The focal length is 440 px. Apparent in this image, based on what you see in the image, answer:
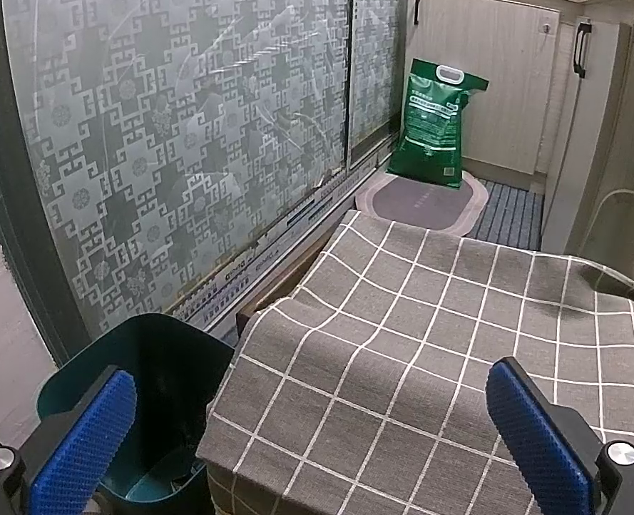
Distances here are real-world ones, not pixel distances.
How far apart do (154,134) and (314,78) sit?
0.499 metres

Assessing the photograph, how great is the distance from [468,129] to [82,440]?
5.212 feet

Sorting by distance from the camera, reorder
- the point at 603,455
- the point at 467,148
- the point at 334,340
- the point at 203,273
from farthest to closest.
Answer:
1. the point at 467,148
2. the point at 203,273
3. the point at 334,340
4. the point at 603,455

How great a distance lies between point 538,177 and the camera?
1433 mm

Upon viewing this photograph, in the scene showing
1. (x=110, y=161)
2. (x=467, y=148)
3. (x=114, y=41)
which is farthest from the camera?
(x=467, y=148)

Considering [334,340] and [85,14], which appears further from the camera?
[85,14]

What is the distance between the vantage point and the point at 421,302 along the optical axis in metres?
0.328

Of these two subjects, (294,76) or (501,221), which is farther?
(501,221)

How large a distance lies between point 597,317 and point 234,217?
2.278 ft

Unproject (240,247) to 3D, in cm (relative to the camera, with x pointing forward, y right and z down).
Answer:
(91.3, -16.0, -2.1)

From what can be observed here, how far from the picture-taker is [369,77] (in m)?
1.353

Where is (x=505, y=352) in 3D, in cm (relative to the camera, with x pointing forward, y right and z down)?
(28.3, 13.2, 6.7)

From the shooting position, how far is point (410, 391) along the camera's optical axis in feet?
0.779

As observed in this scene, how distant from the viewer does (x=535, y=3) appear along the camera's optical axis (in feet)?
3.648

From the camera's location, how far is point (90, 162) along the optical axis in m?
0.513

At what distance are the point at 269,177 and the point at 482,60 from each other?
90.6 centimetres

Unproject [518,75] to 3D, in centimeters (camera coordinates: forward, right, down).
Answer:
(127.3, 68.4, -60.3)

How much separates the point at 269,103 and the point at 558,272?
0.682 metres

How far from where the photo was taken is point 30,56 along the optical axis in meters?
0.378

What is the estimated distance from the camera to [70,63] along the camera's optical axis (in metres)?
0.430

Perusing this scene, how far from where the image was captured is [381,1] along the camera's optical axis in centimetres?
125.0

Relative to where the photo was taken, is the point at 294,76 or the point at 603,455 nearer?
the point at 603,455

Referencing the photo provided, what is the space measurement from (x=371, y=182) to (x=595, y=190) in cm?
92.1
